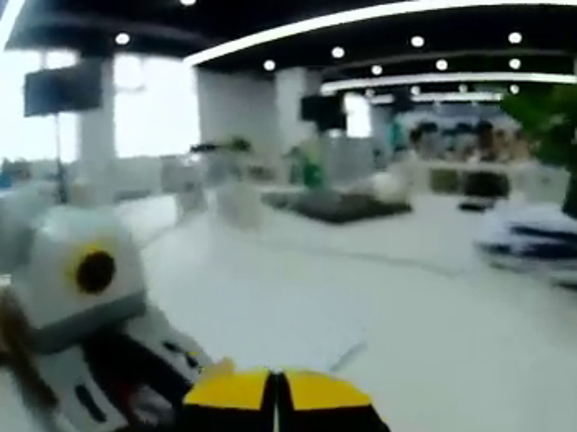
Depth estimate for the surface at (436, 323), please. Roughly 0.293 m
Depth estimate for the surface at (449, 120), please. Roughly 4.752 m
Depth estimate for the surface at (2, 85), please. Roughly 2.959 m
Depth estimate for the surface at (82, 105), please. Roughly 1.899 m
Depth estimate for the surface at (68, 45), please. Roughly 3.521 m
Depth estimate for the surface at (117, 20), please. Roughly 3.462 m
